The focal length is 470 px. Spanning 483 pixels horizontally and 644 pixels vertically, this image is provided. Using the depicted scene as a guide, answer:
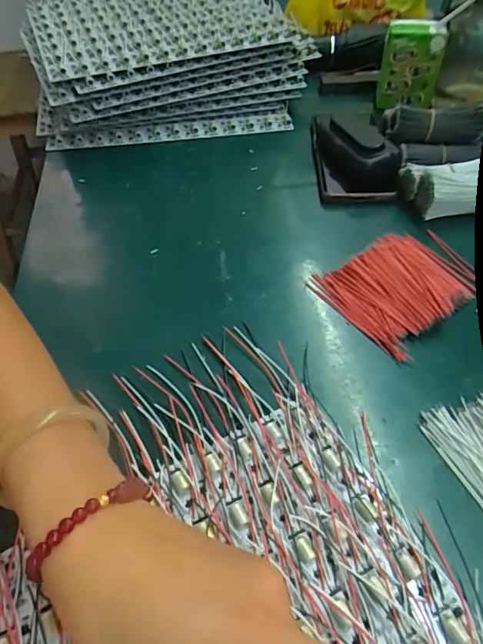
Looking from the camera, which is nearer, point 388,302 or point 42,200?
point 388,302

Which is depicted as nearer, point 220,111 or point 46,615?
point 46,615

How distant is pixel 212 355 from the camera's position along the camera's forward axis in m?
0.357

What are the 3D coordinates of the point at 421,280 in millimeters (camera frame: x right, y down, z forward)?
(144, -33, 377)

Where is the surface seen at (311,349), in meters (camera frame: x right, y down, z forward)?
(0.054, 0.021, 0.360)

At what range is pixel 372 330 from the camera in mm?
370

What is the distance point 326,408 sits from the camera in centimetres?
32.7

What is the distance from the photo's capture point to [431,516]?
28.0 cm

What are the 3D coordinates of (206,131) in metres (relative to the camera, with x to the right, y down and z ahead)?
(-0.041, -0.225, 0.556)

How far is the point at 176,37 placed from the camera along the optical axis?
53.7 centimetres

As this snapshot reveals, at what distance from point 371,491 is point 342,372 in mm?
90

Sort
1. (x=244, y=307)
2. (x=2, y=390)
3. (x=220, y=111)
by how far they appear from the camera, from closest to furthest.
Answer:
(x=2, y=390), (x=244, y=307), (x=220, y=111)

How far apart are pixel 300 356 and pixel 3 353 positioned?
0.202 metres

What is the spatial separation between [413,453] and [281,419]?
8.9cm

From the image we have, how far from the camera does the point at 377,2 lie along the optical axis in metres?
0.618

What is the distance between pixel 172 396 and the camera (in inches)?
13.04

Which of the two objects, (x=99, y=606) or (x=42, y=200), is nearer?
(x=99, y=606)

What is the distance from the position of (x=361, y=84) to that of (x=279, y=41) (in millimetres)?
130

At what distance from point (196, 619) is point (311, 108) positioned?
57.0 centimetres

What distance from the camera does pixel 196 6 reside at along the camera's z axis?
59.1 cm

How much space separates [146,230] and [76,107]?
0.182 metres

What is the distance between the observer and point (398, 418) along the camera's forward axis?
1.059 ft

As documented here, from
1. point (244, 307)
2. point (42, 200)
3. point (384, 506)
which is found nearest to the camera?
point (384, 506)
